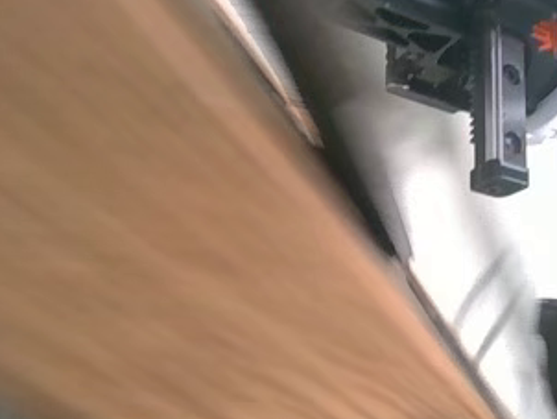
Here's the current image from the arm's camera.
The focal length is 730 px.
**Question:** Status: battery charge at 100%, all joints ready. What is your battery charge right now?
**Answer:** 100%

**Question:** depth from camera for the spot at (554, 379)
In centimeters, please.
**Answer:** 8.8

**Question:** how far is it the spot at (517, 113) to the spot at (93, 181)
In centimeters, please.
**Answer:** 15.2

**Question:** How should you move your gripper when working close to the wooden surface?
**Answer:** Slowly, without scraping the wood.

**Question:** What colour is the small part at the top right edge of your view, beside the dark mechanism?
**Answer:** It is bright orange.

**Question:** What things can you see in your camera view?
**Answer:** I can see a large wood-grained surface, part of a dark gripper mechanism with a small orange piece, and a blurry pale background.

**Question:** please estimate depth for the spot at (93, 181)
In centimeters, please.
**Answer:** 5.1

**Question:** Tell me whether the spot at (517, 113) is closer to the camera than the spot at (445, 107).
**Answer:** Yes

